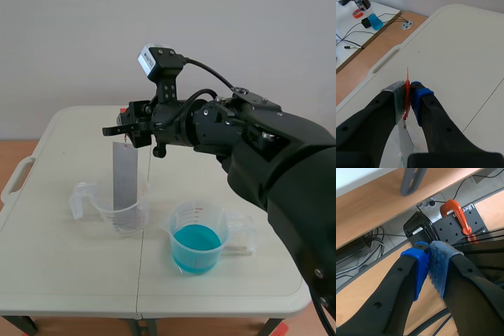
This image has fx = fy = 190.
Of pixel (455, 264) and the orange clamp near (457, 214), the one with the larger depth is the orange clamp near (457, 214).
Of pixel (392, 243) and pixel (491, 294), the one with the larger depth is pixel (392, 243).
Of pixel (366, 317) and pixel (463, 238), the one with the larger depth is pixel (463, 238).
